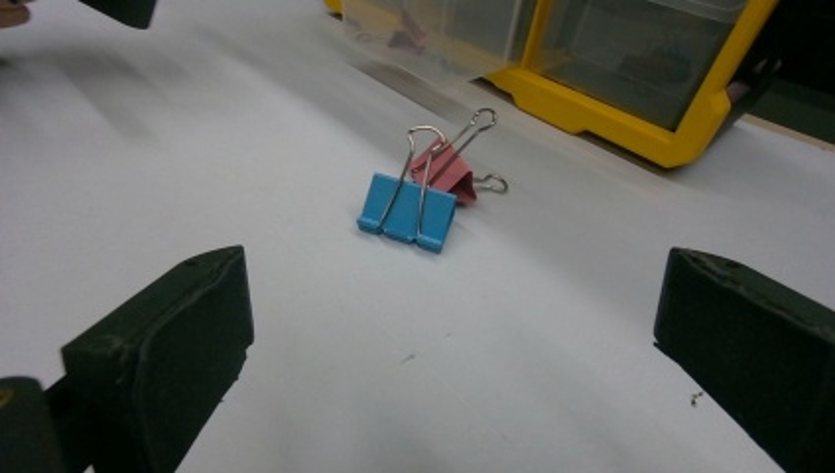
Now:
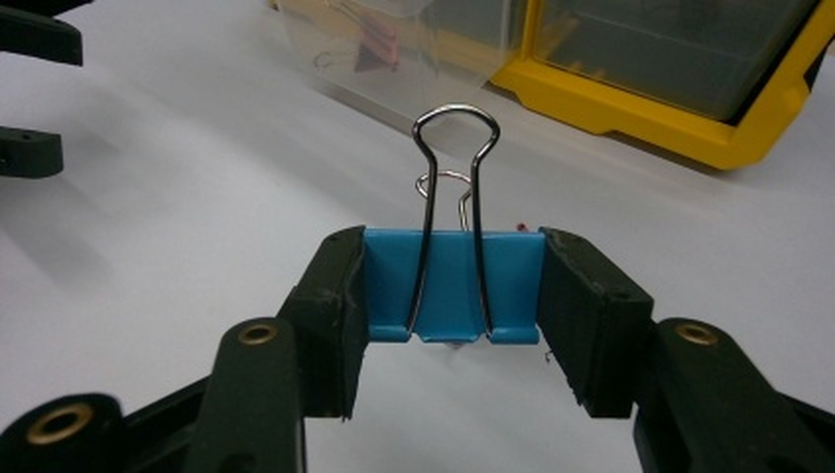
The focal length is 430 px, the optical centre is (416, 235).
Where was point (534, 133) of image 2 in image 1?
[521, 123]
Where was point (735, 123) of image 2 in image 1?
[674, 129]
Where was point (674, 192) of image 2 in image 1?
[625, 177]
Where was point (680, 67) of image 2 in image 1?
[640, 81]
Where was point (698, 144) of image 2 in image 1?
[648, 142]
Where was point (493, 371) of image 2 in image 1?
[450, 245]
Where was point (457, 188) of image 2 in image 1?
[450, 140]
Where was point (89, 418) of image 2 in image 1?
on the gripper
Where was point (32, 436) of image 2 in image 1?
on the gripper
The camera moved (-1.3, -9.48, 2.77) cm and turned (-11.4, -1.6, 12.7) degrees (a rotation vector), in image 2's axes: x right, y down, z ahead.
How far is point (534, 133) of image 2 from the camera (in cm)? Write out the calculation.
In image 1: (521, 123)
Lens distortion: small
Without the rotation = (521, 123) rotated by (11.4, 1.6, -12.7) degrees = (503, 0)
Disparity in y = 0 - 133 = -133 px
Pixels from centre = 0 - 235 = -235 px
Depth = (focal length * move down - pixels from centre * move ahead) / disparity = (430 * (-9.48) - (-235) * 2.77) / (-133) = (-4076.4 - (-650.95)) / (-133) = -3425.45 / (-133) = 25.8 cm
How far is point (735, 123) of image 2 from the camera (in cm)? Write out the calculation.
In image 1: (674, 129)
Lens distortion: small
Without the rotation = (674, 129) rotated by (11.4, 1.6, -12.7) degrees = (671, -34)
Disparity in y = -34 - 123 = -157 px
Pixels from centre = -34 - 235 = -269 px
Depth = (focal length * move down - pixels from centre * move ahead) / disparity = (430 * (-9.48) - (-269) * 2.77) / (-157) = (-4076.4 - (-745.13)) / (-157) = -3331.27 / (-157) = 21.2 cm
